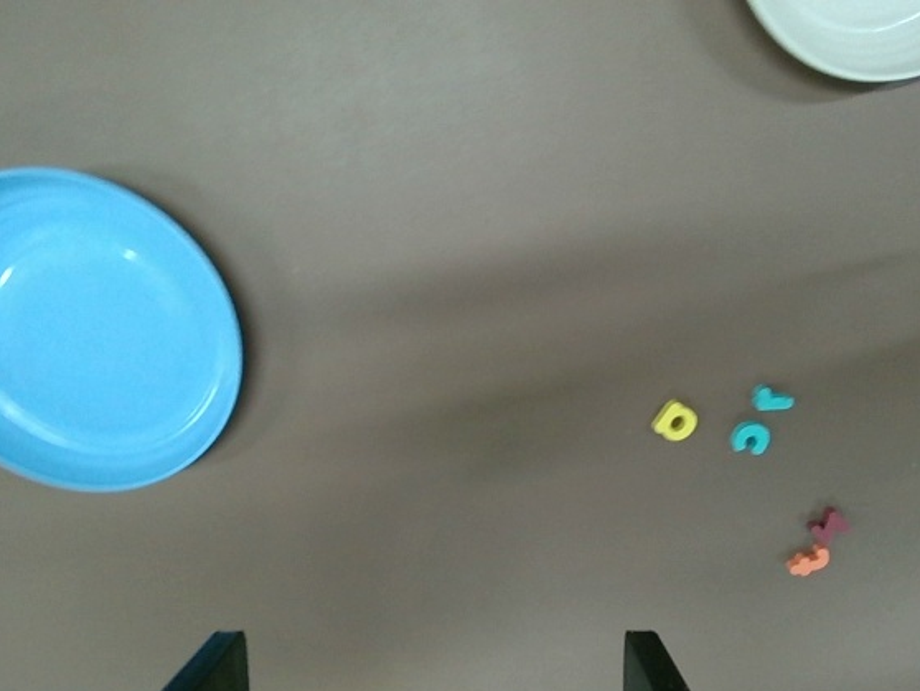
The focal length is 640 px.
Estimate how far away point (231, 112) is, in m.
0.365
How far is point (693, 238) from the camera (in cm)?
40.5
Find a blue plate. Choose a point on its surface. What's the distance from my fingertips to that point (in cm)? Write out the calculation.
Where the fingertips would meet: pixel (438, 644), depth: about 16.4 cm
Blue plate: pixel (94, 345), depth: about 40.2 cm
Forward = object depth - fingertip depth = 40.2 - 16.4 = 23.8 cm
Right of the fingertips: about -23.3 cm
Down from the fingertips: about -9.9 cm
Total distance = sqrt(forward^2 + right^2 + down^2) = sqrt(23.8^2 + (-23.3)^2 + (-9.9)^2) = 34.7 cm
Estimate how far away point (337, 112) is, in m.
0.369
